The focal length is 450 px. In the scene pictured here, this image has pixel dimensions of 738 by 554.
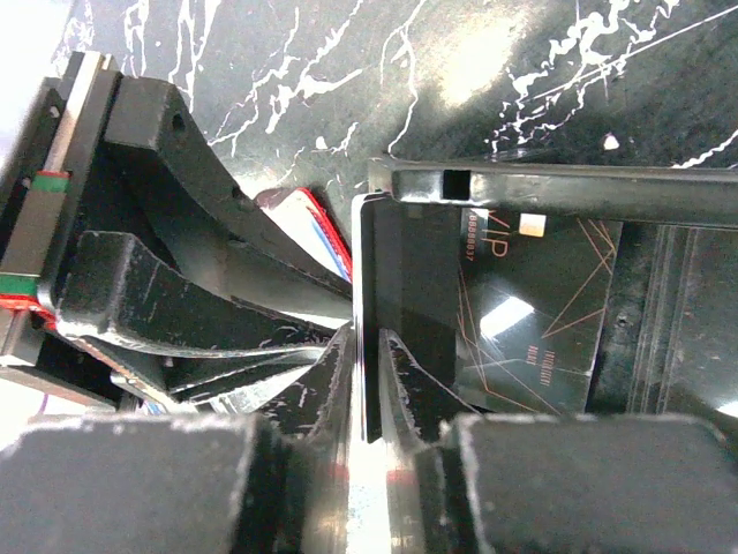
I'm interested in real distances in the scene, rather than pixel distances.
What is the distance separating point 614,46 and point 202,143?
0.131 meters

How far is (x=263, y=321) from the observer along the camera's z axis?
0.462ft

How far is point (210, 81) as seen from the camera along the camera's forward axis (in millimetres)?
246

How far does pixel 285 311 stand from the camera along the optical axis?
189 millimetres

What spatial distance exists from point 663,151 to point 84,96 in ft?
0.546

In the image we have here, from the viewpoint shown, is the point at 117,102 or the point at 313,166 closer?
the point at 117,102

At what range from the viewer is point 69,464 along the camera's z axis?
0.105ft

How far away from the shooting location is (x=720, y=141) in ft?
0.444

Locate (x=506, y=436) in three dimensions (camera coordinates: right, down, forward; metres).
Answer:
(0.011, 0.013, 0.037)

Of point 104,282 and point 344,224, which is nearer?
point 104,282

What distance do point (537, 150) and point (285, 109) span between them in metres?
0.125

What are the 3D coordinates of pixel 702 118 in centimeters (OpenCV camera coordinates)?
(10.0, -5.0, 13.6)

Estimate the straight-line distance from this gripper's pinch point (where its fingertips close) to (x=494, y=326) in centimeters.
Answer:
5.5

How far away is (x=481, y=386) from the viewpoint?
0.187 metres

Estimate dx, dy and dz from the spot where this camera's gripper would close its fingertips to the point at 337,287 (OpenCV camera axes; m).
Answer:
(-0.012, -0.017, 0.023)

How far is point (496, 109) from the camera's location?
168mm

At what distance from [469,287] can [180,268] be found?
106 mm

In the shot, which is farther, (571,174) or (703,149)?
(703,149)

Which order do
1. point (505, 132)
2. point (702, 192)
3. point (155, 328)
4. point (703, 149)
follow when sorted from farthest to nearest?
point (505, 132), point (703, 149), point (155, 328), point (702, 192)

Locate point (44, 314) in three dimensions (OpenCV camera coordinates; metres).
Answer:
(-0.069, 0.007, 0.093)

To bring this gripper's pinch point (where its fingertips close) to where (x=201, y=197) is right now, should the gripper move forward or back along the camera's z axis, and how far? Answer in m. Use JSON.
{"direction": "back", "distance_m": 0.026}

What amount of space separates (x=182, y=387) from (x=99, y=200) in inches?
2.91

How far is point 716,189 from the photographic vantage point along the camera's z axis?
71 millimetres

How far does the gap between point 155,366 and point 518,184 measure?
113 mm

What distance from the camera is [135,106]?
10.5 centimetres

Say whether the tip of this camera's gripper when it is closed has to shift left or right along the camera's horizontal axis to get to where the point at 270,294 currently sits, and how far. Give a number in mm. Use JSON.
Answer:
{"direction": "left", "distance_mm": 38}

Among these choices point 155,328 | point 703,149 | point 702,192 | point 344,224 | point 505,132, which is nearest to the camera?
point 702,192
